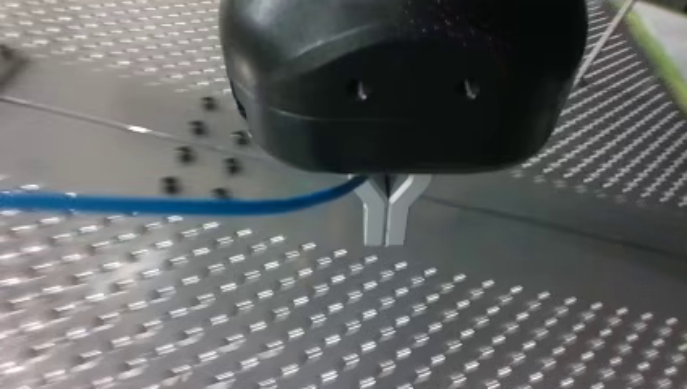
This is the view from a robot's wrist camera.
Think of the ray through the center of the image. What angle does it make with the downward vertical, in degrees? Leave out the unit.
48
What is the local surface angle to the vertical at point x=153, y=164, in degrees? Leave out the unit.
90
